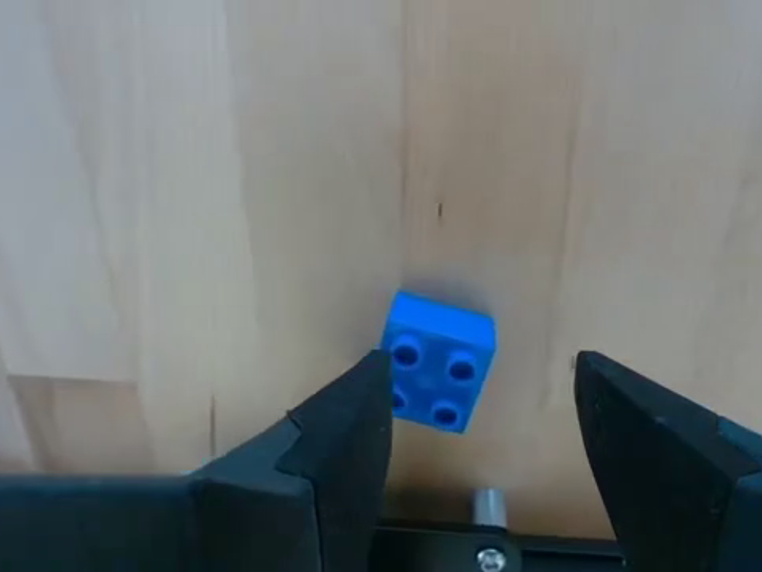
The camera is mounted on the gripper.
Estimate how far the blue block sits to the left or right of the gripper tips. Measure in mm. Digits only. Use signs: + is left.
+9
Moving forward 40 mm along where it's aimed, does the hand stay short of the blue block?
No
